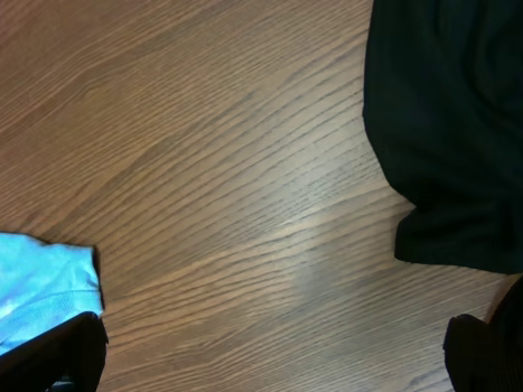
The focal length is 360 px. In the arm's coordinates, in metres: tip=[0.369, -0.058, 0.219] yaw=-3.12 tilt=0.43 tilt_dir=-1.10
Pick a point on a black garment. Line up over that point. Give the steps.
Black garment: at (500, 83)
Going straight down, the gripper lands at: (326, 229)
Gap right in the picture: about 0.130 m
Gap up in the picture: about 0.116 m
Picture right, in the arm's axes = (cos(yaw), sin(yaw)) = (cos(-3.12), sin(-3.12)) = (-1.000, -0.022)
Picture up, in the arm's axes = (-sin(yaw), cos(yaw)) = (0.022, -1.000)
Move = gap right * picture right + gap up * picture up = 0.130 * (-1.000, -0.022) + 0.116 * (0.022, -1.000) = (-0.127, -0.119) m
New position = tip + move = (0.369, -0.058) + (-0.127, -0.119) = (0.242, -0.177) m
Distance to move = sqrt((-0.127)^2 + (-0.119)^2) = 0.174 m
Already lined up (within 0.02 m)? 0.174 >= 0.02, so no
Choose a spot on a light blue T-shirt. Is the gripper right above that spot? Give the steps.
Light blue T-shirt: at (7, 285)
Going straight down, the gripper lands at: (326, 229)
Gap right in the picture: about -0.346 m
Gap up in the picture: about -0.073 m
Picture right, in the arm's axes = (cos(yaw), sin(yaw)) = (cos(-3.12), sin(-3.12)) = (-1.000, -0.022)
Picture up, in the arm's axes = (-sin(yaw), cos(yaw)) = (0.022, -1.000)
Move = gap right * picture right + gap up * picture up = -0.346 * (-1.000, -0.022) + (-0.073) * (0.022, -1.000) = (0.344, 0.081) m
New position = tip + move = (0.369, -0.058) + (0.344, 0.081) = (0.713, 0.023) m
Distance to move = sqrt(0.344^2 + 0.081^2) = 0.353 m
Lined up (within 0.02 m)? 0.353 >= 0.02, so no
